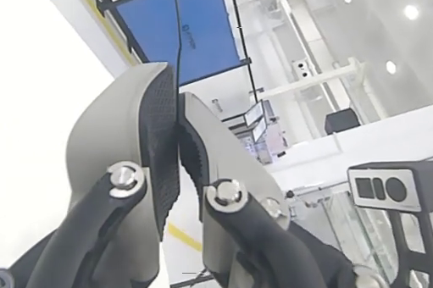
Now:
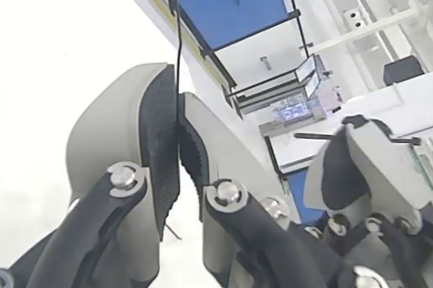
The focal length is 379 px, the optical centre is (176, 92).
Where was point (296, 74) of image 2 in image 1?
[244, 118]
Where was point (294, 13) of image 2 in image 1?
[245, 60]
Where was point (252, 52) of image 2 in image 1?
[204, 94]
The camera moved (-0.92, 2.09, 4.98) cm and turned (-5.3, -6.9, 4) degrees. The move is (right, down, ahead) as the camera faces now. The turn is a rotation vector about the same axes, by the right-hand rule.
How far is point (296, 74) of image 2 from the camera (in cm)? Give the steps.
Same point in image 1: (244, 118)
Lens distortion: small
Corrected for the turn = (244, 118) rotated by (5.3, 6.9, -4) degrees = (293, 77)
Parallax in x = 293 - 296 = -3 px, too small to triangulate
Depth by eye ≈ 366.7 cm
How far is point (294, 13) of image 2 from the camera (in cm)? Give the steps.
Same point in image 1: (245, 60)
Lens distortion: small
Corrected for the turn = (245, 60) rotated by (5.3, 6.9, -4) degrees = (291, 16)
Parallax in x = 291 - 294 = -3 px, too small to triangulate
Depth by eye ≈ 330.9 cm
